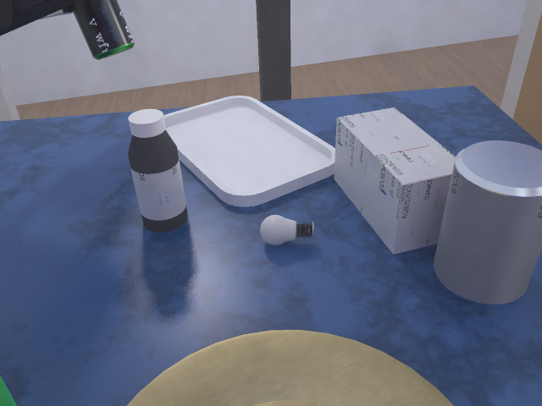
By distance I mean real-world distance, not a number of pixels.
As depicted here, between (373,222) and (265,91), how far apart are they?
1.37 metres

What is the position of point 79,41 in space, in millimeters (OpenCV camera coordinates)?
(-1122, -949, 2946)

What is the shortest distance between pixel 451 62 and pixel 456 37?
0.40 metres

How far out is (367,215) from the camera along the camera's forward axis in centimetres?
48.1

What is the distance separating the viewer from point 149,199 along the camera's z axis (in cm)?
46.1

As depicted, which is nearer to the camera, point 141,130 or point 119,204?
point 141,130

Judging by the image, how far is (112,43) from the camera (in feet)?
1.94

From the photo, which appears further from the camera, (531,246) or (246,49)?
(246,49)

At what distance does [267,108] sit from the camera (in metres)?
0.67

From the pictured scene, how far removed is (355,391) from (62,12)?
52.3 centimetres

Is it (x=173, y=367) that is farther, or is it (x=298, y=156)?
(x=298, y=156)

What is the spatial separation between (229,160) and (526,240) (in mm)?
334

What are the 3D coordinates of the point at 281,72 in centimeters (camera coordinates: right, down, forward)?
(3.7, -45.2, 174.1)

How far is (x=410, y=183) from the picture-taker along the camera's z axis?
1.329 ft

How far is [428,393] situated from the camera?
0.32 meters

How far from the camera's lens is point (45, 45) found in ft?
9.53

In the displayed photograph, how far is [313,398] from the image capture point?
1.077 feet
